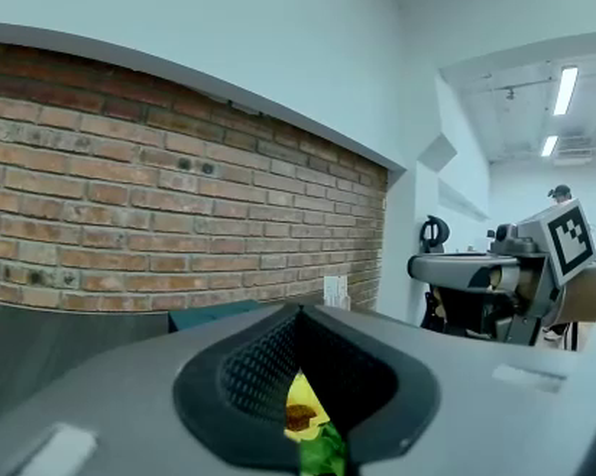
1. How much distance separates the camera from point [256, 44]?
[a] 19.6 inches [b] 11.6 inches
[a]
2. How much distance separates the camera from point [136, 35]?
[a] 19.1 inches [b] 7.5 inches [c] 12.0 inches [d] 30.6 inches
[c]
3. How much distance separates the camera from point [142, 139]?
[a] 10.2 inches [b] 18.8 inches
[b]
4. How much distance separates the camera from point [373, 126]?
[a] 50.5 inches [b] 100.5 inches [c] 71.2 inches [d] 35.8 inches
[d]
5. How much distance separates the camera from point [188, 183]?
[a] 22.9 inches [b] 34.7 inches [c] 10.0 inches [d] 15.2 inches
[a]
6. How much distance separates the camera from point [330, 164]?
[a] 59.1 inches [b] 36.9 inches
[b]
7. Any idea how far point [330, 164] is from point [142, 139]?
[a] 43.9 inches [b] 29.1 inches
[b]
